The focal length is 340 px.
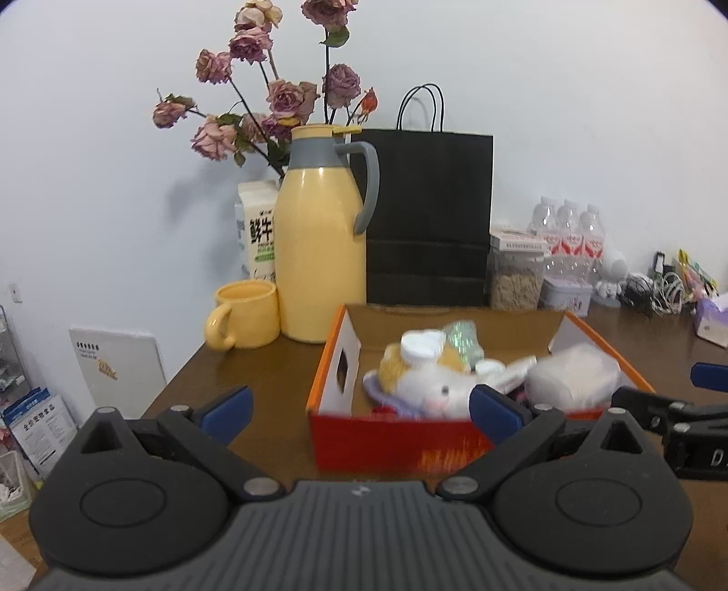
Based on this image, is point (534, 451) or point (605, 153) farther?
point (605, 153)

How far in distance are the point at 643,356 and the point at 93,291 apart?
135.6 cm

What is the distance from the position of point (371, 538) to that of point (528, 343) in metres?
0.477

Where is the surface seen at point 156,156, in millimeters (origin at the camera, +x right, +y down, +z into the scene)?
(-495, -356, 656)

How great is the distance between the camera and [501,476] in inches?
2.43

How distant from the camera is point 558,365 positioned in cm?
27.5

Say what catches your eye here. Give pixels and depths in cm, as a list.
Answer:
- open cardboard box (401,443): 24.6 cm
- brown desk (255,359): 45.3 cm
- yellow thermos (319,255): 45.7 cm

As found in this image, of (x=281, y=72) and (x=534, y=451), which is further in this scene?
(x=281, y=72)

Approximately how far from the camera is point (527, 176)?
2.080 ft

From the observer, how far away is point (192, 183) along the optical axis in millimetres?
679

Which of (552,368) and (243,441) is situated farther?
(243,441)

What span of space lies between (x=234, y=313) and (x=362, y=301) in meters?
0.192

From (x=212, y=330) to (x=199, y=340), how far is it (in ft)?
1.524

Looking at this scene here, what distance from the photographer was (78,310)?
2.694 ft

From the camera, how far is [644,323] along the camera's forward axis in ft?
1.817

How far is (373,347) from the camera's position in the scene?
47.1 centimetres

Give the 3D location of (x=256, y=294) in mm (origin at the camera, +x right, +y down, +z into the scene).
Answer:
(-167, -15, 524)

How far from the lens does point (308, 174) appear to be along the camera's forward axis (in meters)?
0.436
